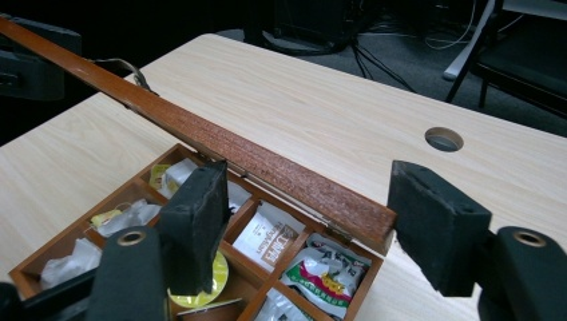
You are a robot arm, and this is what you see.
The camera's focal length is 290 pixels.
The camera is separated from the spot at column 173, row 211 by seven centimetres.
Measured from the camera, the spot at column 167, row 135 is forty-four centimetres away.
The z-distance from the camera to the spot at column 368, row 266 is twenty-four centimetres.
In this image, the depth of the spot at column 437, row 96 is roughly one hundred forty-two centimetres.
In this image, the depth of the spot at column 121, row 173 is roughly thirty-nine centimetres.
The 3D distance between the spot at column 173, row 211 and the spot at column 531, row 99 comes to one hundred ten centimetres.
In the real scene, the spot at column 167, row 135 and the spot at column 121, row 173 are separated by nine centimetres, point to point.
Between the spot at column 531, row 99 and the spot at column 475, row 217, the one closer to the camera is the spot at column 475, row 217.
